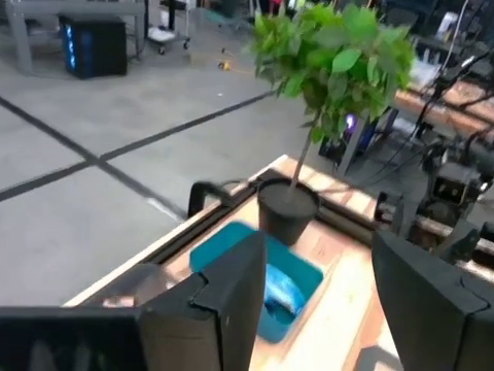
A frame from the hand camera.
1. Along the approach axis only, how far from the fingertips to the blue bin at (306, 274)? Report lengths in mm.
363 millimeters
